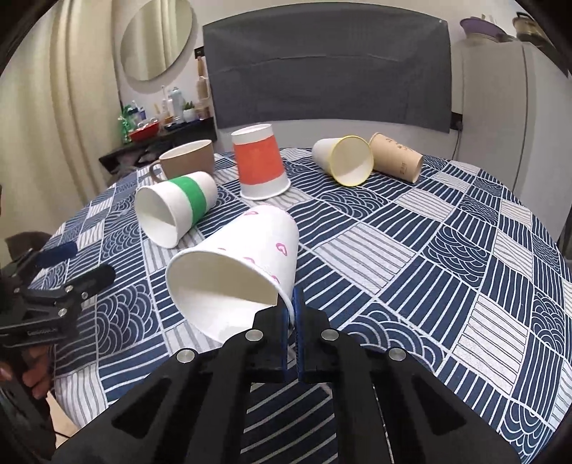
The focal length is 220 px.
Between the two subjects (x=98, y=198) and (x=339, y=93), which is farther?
(x=339, y=93)

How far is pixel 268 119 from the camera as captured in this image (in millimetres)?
928

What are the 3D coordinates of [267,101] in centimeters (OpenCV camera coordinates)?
(-8.0, -62.8, 87.3)

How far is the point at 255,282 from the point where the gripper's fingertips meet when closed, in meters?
0.032

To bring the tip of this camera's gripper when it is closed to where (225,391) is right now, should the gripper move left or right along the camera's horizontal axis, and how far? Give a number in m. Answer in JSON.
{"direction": "left", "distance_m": 0.019}

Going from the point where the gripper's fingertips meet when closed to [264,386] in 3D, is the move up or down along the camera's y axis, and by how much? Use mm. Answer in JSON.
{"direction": "down", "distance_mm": 53}

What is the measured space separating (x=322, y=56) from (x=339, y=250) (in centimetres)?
93.3

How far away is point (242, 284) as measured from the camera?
0.151 meters

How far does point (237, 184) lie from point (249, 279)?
235 mm

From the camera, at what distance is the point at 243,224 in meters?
0.134

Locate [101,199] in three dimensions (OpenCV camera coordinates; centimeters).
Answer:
(-47.3, -9.9, 41.4)

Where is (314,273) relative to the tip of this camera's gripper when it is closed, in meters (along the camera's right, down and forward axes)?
(0.023, -0.007, 0.053)

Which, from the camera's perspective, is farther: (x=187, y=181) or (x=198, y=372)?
(x=187, y=181)

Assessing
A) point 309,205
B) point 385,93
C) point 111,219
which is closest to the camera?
point 309,205

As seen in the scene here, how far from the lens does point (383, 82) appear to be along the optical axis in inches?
27.74

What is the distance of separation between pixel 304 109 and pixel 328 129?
0.148 metres

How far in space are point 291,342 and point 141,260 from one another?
191 millimetres

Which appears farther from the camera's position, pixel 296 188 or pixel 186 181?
pixel 296 188

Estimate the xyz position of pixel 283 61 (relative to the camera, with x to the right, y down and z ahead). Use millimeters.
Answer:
(-8, -778, 738)

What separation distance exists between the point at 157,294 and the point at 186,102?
3.787ft

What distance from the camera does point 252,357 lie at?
0.071 meters

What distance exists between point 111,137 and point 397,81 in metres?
1.538

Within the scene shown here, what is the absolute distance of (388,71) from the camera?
66.6 centimetres

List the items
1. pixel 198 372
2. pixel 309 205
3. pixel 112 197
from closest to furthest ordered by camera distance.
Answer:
pixel 198 372, pixel 309 205, pixel 112 197

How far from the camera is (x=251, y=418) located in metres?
0.093

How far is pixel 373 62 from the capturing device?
25.93 inches

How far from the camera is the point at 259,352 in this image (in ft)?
0.240
